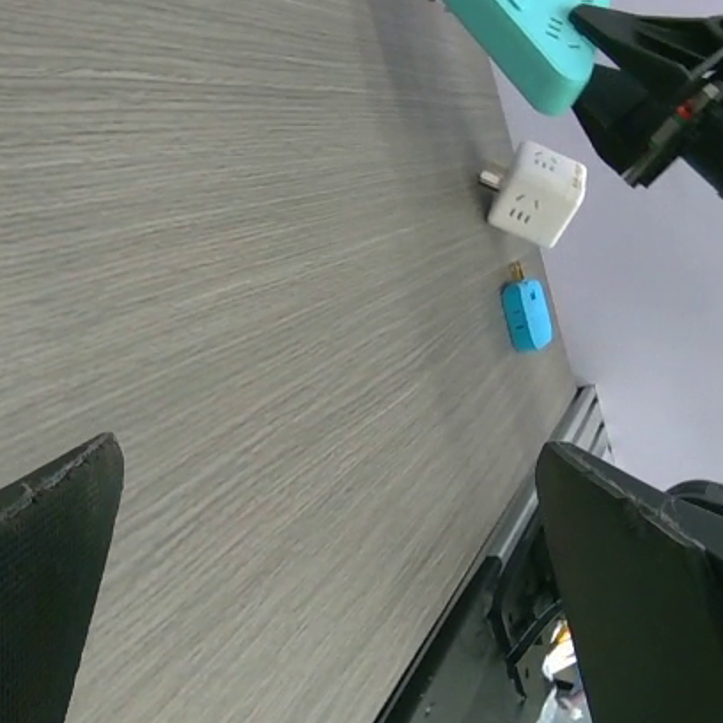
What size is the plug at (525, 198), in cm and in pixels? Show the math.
Actual size ≈ 6.8 cm
Endpoints: (511, 232), (548, 149)
Size in the image = sqrt((548 - 511)^2 + (232 - 149)^2) = 91 px
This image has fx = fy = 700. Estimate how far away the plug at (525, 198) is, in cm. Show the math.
Distance from the camera = focal length * actual size / size in the image = 700 * 6.8 / 91 = 52.3 cm
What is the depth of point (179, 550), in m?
0.230
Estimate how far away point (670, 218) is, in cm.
67.3
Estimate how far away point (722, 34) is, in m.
0.398
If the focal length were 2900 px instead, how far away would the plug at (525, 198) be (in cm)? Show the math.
Distance from the camera = focal length * actual size / size in the image = 2900 * 6.8 / 91 = 216.7 cm
